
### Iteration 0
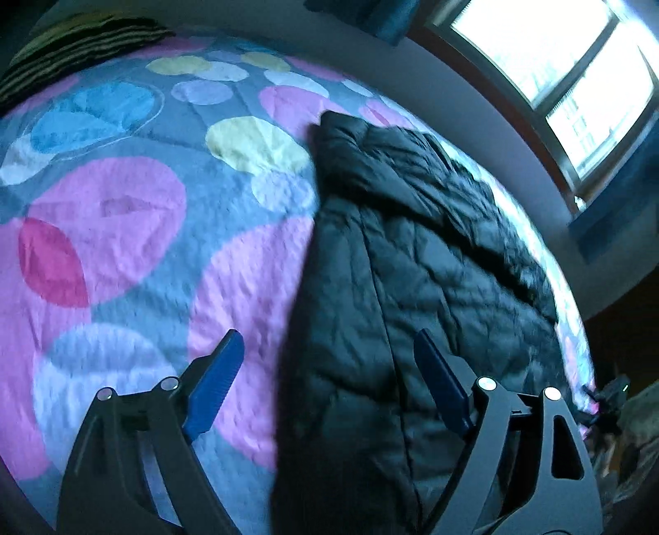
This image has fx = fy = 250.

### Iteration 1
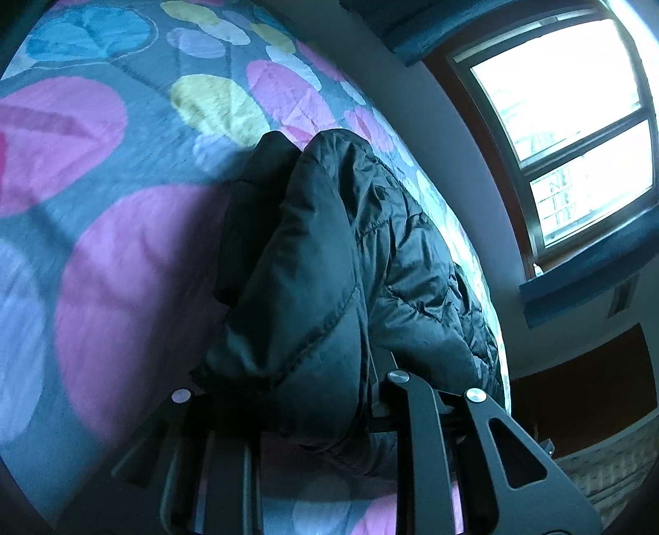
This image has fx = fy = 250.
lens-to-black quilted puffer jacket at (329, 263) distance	9.5 centimetres.
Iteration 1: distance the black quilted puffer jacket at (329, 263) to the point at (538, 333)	202.5 centimetres.
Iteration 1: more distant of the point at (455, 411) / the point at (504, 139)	The point at (504, 139).
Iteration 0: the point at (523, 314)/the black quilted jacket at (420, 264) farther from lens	The point at (523, 314).
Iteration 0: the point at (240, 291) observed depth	12.3 centimetres.
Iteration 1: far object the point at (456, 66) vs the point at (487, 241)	The point at (487, 241).
